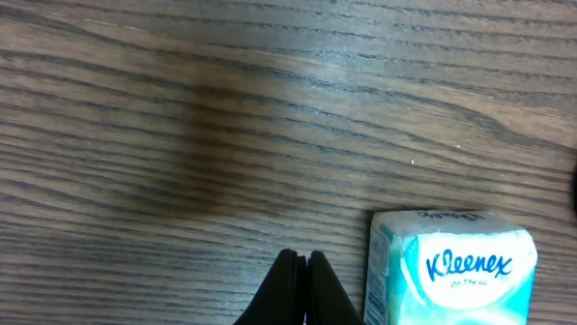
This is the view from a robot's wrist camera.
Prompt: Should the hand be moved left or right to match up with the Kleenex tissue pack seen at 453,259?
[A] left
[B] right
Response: B

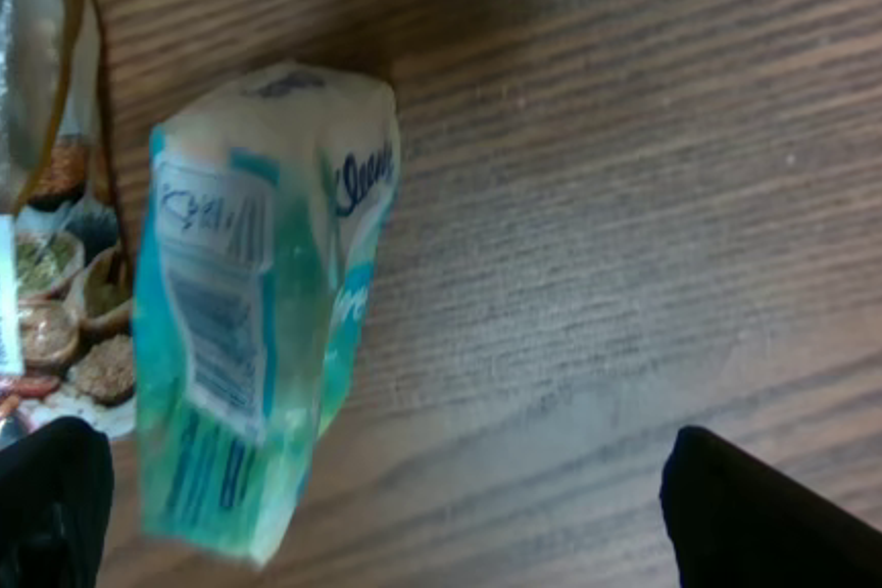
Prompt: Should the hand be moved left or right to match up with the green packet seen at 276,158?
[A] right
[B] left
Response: B

